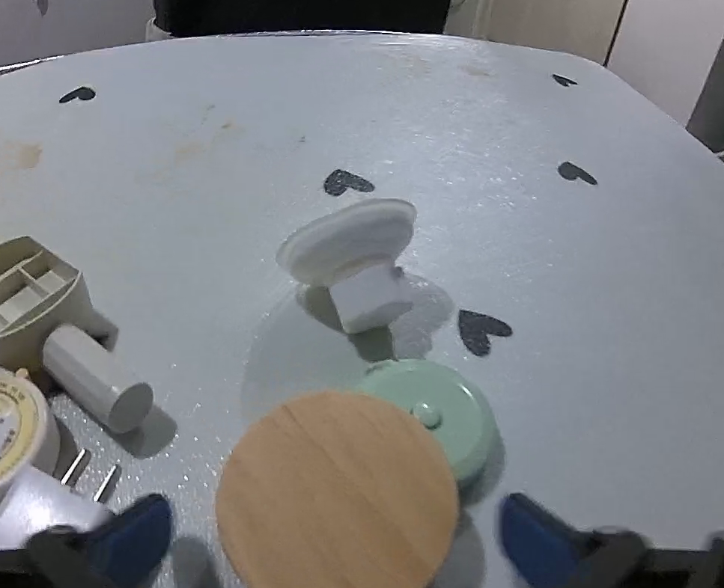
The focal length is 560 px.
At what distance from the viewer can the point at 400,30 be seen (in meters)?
0.65

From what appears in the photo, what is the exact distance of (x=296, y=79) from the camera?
390 mm

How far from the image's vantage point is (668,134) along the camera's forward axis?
43.9 centimetres

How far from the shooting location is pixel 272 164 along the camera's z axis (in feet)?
0.99

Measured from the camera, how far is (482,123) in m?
0.38

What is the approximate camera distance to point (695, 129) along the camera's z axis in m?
1.43

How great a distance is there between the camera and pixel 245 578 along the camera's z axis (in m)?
0.13

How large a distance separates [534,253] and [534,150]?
118mm

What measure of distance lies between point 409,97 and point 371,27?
0.31 meters

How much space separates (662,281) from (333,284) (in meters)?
0.19

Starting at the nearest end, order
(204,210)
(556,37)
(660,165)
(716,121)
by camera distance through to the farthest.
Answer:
(204,210) → (660,165) → (716,121) → (556,37)

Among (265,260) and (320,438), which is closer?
(320,438)

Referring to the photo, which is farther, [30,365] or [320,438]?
[30,365]

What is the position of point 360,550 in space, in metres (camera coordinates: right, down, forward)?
(0.000, 0.066, 0.134)

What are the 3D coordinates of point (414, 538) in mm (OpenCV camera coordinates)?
(14, 64, 136)

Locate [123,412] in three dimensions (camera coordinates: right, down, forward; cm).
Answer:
(-7.6, 3.7, 16.4)

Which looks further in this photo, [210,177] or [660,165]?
[660,165]

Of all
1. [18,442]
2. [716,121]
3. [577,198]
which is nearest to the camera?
[18,442]

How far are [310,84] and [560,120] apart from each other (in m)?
0.19

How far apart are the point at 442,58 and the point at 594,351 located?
0.33 meters

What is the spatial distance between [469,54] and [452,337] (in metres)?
0.36

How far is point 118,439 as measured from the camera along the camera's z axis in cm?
17.1

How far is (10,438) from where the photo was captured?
0.479ft
